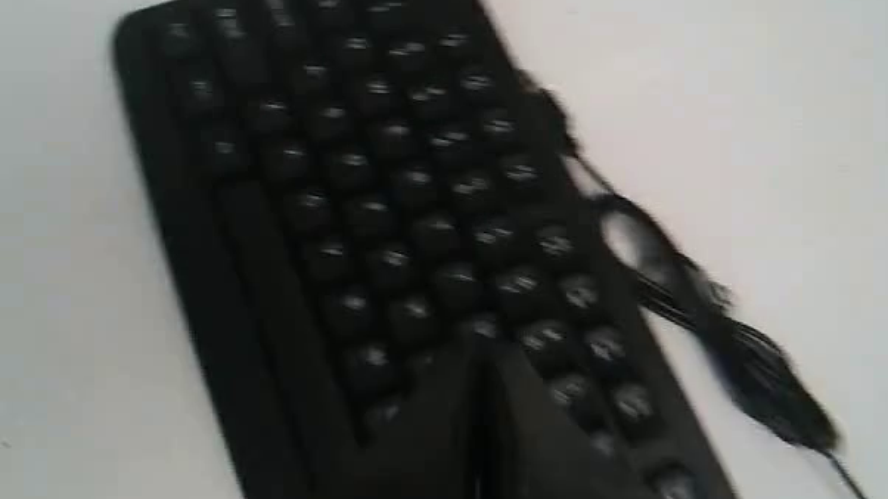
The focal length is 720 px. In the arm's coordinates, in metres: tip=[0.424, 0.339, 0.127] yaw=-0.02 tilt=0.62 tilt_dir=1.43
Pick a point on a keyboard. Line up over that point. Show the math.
Keyboard: at (369, 204)
Going straight down, the gripper lands at: (431, 427)
Error right in the image ≈ -0.024 m
Error up in the image ≈ 0.074 m
Image right, in the arm's axes = (cos(yaw), sin(yaw)) = (cos(-0.02), sin(-0.02)) = (1.000, -0.020)
Image up, in the arm's axes = (-sin(yaw), cos(yaw)) = (0.020, 1.000)
Move = error right × image right + error up × image up = -0.024 × (1.000, -0.020) + 0.074 × (0.020, 1.000) = (-0.023, 0.074) m
Target = tip + move = (0.424, 0.339) + (-0.023, 0.074) = (0.401, 0.413) m
Length of the move = √((-0.023)² + 0.074²) = 0.077 m
Lined up to begin with (within 0.02 m)? 0.077 ≥ 0.02, so no
